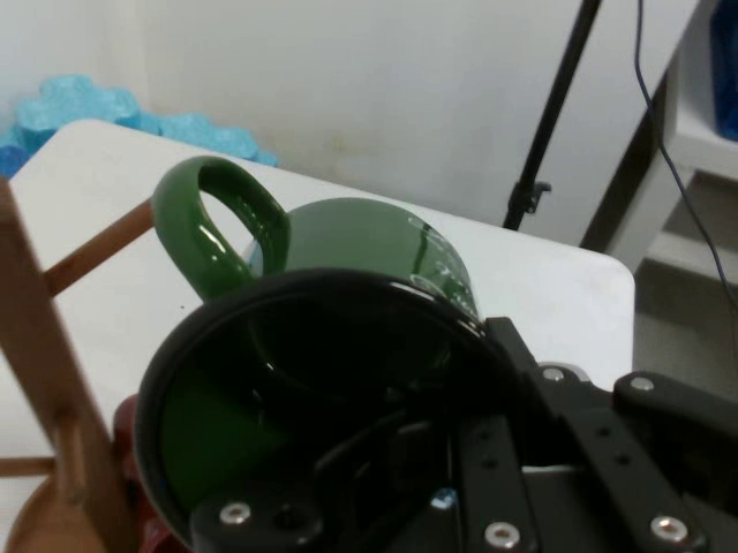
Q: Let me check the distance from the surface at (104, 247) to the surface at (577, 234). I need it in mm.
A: ~1062 millimetres.
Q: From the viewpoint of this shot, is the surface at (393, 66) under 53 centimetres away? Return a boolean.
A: False
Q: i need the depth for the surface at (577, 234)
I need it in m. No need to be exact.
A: ~1.21 metres.
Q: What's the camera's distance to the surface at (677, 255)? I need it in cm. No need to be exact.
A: ~120 centimetres.
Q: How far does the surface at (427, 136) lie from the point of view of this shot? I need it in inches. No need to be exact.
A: ~45 inches.
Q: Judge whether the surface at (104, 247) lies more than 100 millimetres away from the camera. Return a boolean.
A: True
